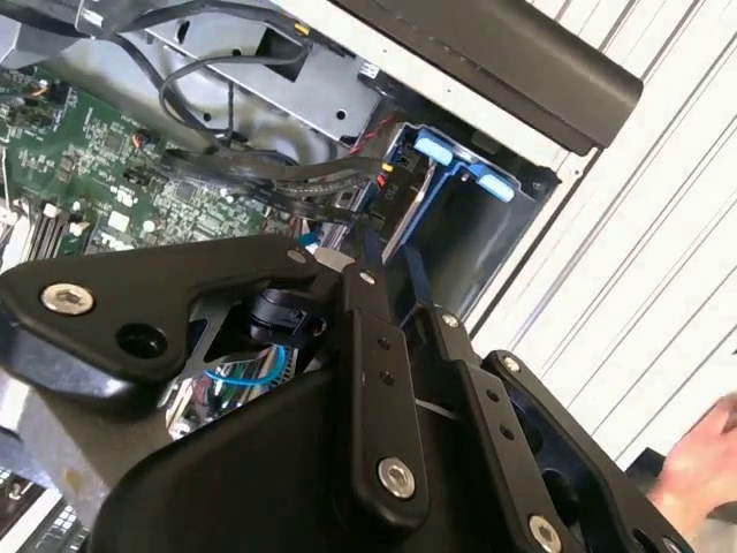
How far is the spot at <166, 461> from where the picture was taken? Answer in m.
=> 0.060 metres.
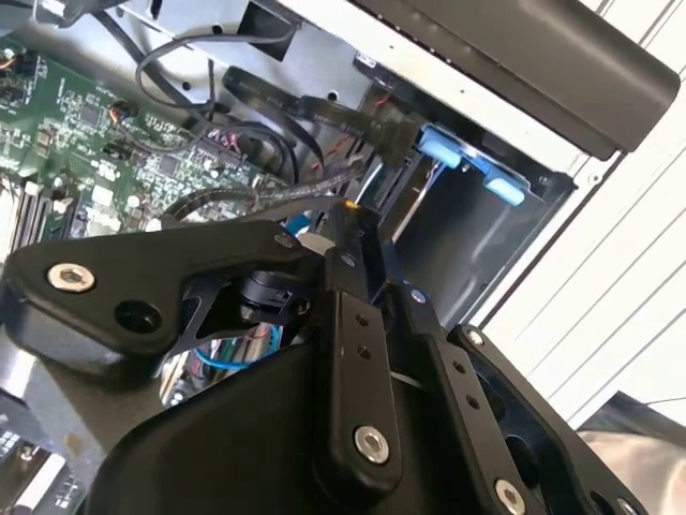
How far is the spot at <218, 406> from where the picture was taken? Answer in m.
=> 0.068 metres.
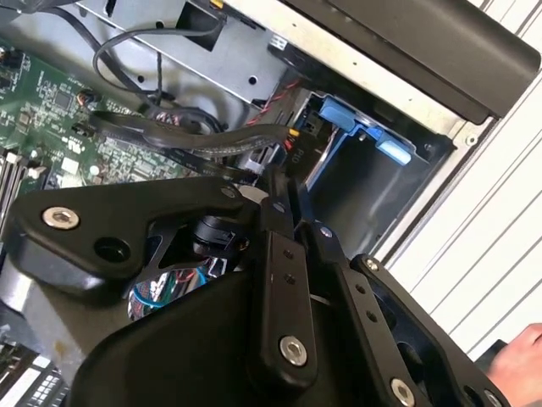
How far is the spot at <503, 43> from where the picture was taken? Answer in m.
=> 0.133 metres.
